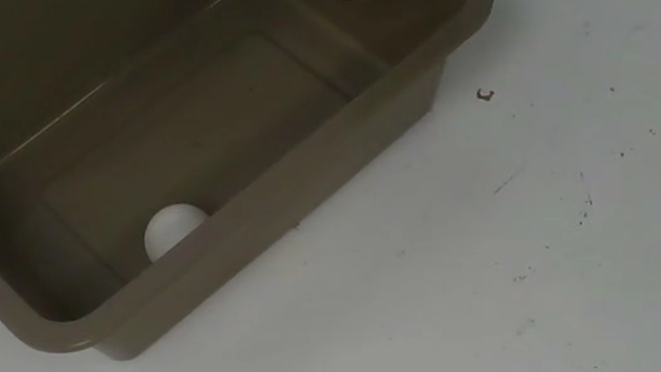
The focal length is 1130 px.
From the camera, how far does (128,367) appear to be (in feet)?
1.938

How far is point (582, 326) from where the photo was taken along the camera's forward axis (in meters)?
0.577

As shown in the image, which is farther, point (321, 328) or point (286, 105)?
point (286, 105)

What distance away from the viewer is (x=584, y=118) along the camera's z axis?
65.4 cm

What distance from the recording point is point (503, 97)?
2.198 feet

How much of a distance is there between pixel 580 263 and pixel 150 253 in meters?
0.228

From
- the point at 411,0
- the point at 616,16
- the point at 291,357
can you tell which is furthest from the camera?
the point at 616,16

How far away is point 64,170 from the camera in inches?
26.41

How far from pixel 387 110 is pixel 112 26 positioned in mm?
196

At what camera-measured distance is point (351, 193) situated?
0.640m

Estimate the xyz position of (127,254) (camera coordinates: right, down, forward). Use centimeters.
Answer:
(-11.4, 3.9, 63.1)

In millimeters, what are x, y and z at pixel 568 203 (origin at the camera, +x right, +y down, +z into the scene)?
(131, 10, 622)

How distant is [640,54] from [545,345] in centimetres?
20.4

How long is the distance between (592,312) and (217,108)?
0.255 m

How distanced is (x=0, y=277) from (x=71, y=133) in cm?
18.0

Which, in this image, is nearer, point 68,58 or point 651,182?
point 651,182

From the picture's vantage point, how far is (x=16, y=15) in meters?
0.643

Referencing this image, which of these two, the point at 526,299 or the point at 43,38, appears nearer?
the point at 526,299

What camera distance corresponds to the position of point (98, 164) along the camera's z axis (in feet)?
2.200

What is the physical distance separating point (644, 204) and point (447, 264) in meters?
0.112

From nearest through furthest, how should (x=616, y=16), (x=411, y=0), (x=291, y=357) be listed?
(x=291, y=357), (x=411, y=0), (x=616, y=16)

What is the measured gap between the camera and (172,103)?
69.3 cm

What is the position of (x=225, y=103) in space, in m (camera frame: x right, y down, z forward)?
(-0.063, -0.050, 0.688)
